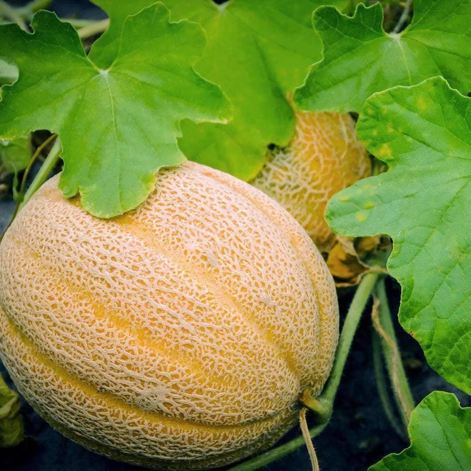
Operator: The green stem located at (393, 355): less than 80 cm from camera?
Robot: Yes.
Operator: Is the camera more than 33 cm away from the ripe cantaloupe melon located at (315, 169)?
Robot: Yes.
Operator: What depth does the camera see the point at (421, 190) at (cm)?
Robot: 40.7
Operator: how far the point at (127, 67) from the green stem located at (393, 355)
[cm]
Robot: 20.2
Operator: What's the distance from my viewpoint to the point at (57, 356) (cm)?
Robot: 39.7
